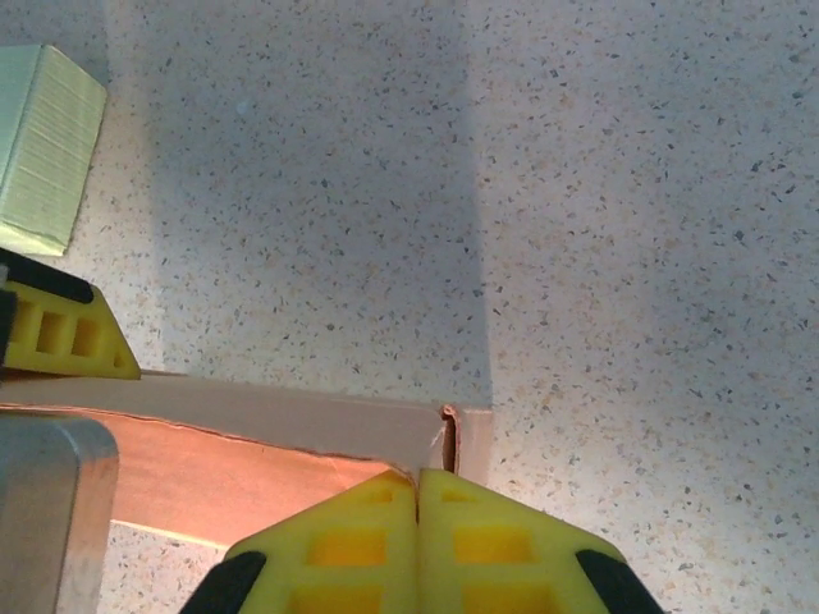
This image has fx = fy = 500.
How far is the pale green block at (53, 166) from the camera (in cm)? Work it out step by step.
True size ≈ 11.0 cm
Edges: (53, 47), (53, 255)
Apparent size = 255 - 47 = 208 px
Distance from the camera = focal length · true size / apparent size = 500 · 11.0 / 208 = 26.4 cm
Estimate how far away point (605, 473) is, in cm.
20.0
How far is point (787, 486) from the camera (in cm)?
18.5
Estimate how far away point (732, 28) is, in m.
0.225
